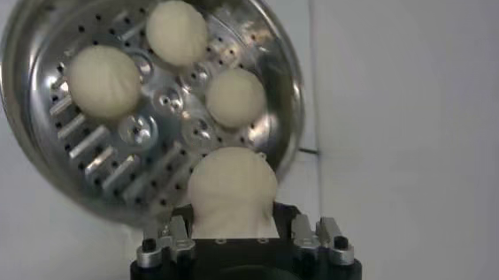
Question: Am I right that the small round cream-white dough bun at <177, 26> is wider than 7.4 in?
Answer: No.

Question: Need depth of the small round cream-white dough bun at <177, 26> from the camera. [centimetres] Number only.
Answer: 33.2

